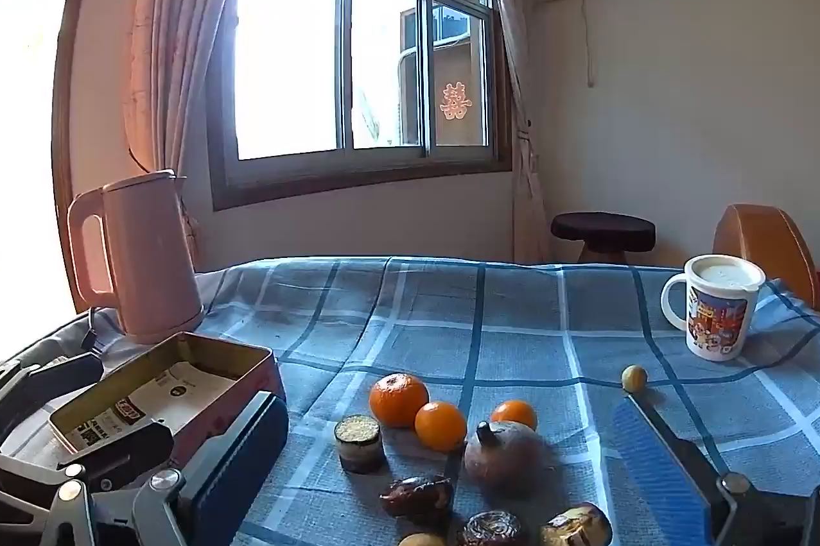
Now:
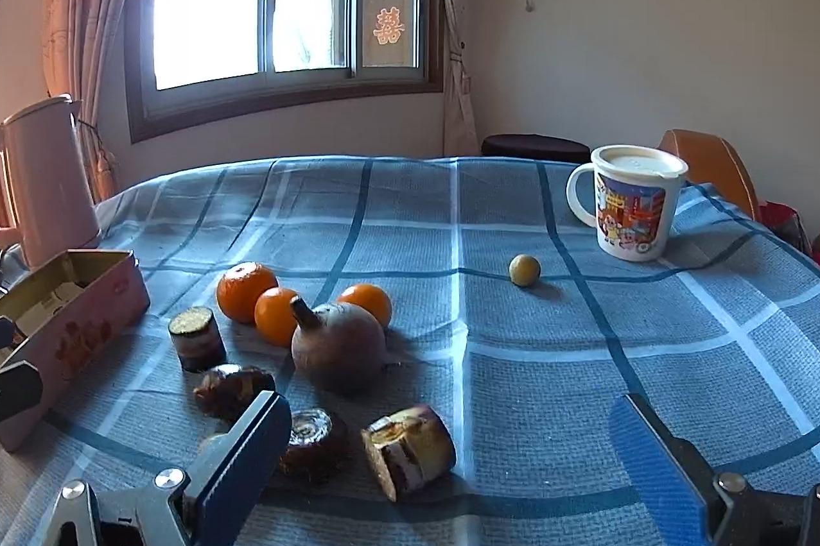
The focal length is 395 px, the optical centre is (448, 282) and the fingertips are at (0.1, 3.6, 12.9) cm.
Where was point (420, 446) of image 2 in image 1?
[592, 535]
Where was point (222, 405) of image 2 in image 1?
[413, 508]
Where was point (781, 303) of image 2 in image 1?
out of view
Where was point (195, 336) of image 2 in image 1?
[366, 445]
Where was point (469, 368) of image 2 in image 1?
[606, 470]
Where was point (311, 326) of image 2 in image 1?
[492, 445]
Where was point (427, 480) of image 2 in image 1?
out of view
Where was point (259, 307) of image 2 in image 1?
[421, 418]
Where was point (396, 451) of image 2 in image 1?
[577, 539]
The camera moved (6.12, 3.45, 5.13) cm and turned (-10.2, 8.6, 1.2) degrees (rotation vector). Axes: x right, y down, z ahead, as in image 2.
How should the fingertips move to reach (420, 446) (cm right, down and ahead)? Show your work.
Same point in image 1: (592, 535)
Lens distortion: too large to triangulate
Depth ≈ 14.3 cm
Right of the camera ≈ -1.1 cm
Down from the camera ≈ 6.4 cm
Offset = (right, down, depth) - fingertips = (-1.1, 6.4, 14.3) - (0.1, 3.6, 12.9) = (-1.2, 2.8, 1.4) cm
Would the fingertips close on that exact spot? no
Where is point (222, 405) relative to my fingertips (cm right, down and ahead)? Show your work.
Same point in image 1: (413, 508)
Lens distortion: too large to triangulate
Depth ≈ 15.8 cm
Right of the camera ≈ -10.7 cm
Down from the camera ≈ 5.8 cm
Offset = (right, down, depth) - fingertips = (-10.7, 5.8, 15.8) - (0.1, 3.6, 12.9) = (-10.8, 2.2, 2.9) cm
Would the fingertips close on that exact spot? no
